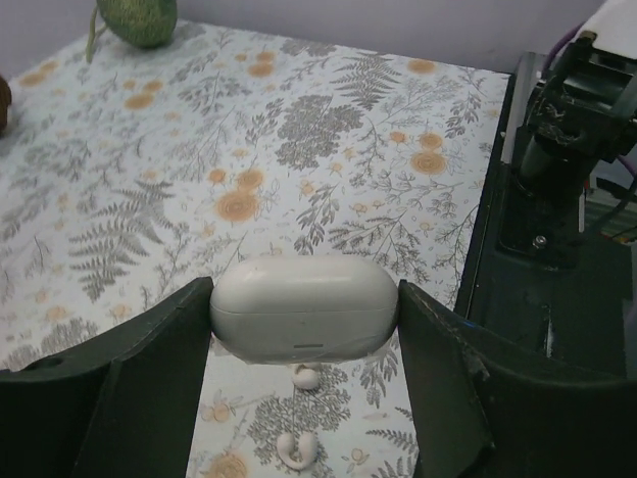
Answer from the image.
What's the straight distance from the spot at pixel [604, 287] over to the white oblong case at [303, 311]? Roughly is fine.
Around 339 mm, point to point.
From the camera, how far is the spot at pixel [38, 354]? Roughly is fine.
The camera is 323 mm from the spot at pixel [38, 354].
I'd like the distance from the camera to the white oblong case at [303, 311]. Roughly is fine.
That's 131 mm.
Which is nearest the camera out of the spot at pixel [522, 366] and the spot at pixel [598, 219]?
Looks like the spot at pixel [522, 366].
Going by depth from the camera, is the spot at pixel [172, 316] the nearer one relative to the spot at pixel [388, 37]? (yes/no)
Yes.
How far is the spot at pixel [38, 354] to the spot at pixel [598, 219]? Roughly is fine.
531 mm
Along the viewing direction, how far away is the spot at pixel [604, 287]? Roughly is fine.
I'd say 352 mm.
